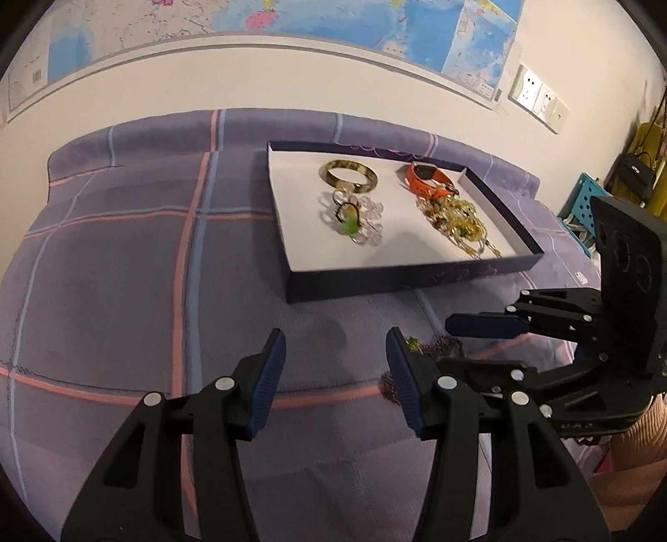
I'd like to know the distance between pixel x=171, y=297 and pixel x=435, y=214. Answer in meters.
Looks like 0.253 meters.
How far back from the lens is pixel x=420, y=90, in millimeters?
Roughly 315 millimeters from the viewpoint.
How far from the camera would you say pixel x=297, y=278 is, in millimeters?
It's roughly 142 millimeters from the lens.
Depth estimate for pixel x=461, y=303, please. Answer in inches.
I'd say 7.6 inches.
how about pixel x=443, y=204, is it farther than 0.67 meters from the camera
no
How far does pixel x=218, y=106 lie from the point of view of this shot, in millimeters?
Looks like 268 millimeters.
